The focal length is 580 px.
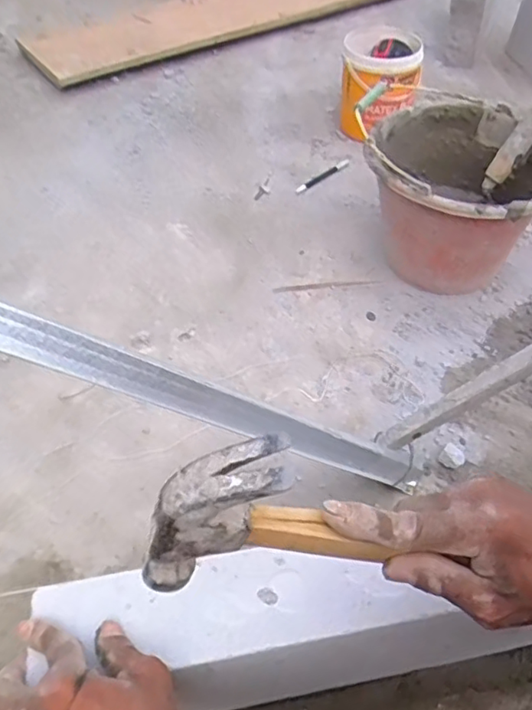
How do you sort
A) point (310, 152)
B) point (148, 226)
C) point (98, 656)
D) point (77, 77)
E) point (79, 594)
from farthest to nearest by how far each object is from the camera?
point (77, 77) > point (310, 152) > point (148, 226) > point (79, 594) > point (98, 656)

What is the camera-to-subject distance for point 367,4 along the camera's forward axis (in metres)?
1.84

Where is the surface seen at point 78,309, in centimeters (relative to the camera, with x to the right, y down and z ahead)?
(-28.5, -6.8, 92.1)

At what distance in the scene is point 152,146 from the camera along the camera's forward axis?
124.8 cm

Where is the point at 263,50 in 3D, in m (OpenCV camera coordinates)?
(-0.002, -0.790, 1.566)

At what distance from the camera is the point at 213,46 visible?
1.53 metres

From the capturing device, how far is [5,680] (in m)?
0.37

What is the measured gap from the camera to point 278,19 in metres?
1.57

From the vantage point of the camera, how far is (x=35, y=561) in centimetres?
66.6

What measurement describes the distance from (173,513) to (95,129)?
47.36 inches

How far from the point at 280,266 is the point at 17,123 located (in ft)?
2.34

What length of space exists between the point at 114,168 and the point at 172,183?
0.418ft

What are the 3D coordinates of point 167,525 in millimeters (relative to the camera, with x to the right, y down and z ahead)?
(-46, 80, 275)

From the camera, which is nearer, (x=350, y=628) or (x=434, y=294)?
(x=350, y=628)

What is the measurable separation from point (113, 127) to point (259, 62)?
0.46 m

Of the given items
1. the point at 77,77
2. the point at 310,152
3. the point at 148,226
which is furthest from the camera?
the point at 77,77

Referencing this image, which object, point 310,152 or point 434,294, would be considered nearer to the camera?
point 434,294

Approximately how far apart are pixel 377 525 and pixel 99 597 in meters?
0.23

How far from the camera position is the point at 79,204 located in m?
1.12

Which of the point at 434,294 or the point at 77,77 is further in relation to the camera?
the point at 77,77

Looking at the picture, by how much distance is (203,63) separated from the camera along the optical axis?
4.911ft

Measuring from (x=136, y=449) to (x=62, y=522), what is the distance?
0.395ft

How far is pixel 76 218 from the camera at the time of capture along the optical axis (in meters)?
1.09
